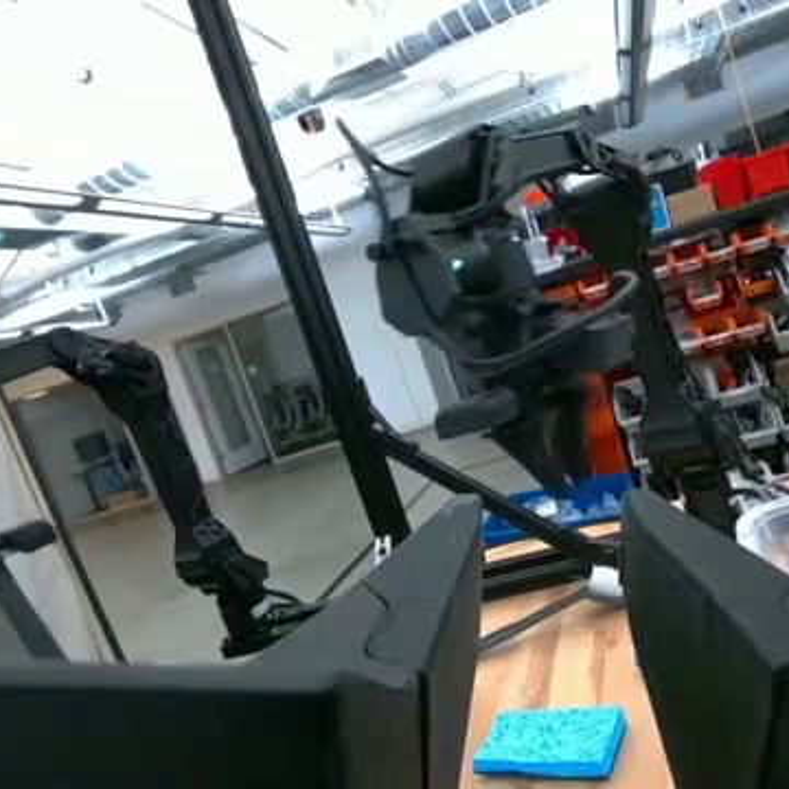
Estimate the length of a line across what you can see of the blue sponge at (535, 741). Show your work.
True size ≈ 10.4 cm
Edges: (485, 741), (621, 741)
Size in pixels = 621 - 485 = 136 px
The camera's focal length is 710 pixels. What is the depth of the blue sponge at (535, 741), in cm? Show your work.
Depth = focal length · true size / size in pixels = 710 · 10.4 / 136 = 54.3 cm
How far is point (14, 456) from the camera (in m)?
2.460
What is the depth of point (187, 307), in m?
5.161
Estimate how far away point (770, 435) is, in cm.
219.3
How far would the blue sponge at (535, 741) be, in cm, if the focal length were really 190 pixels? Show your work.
Depth = focal length · true size / size in pixels = 190 · 10.4 / 136 = 14.5 cm
